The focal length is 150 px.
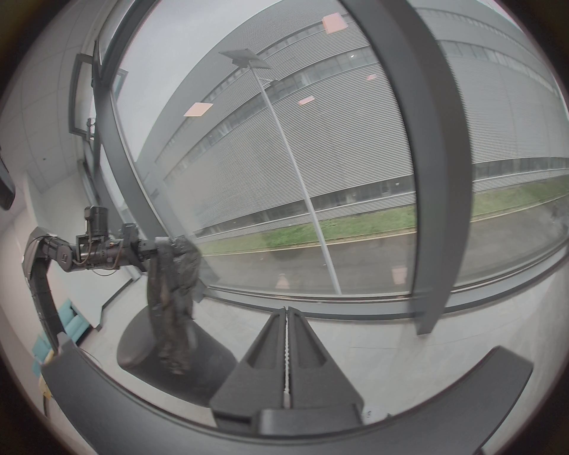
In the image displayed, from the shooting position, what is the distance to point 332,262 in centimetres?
58.8

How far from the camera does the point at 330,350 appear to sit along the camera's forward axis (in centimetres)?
50.2
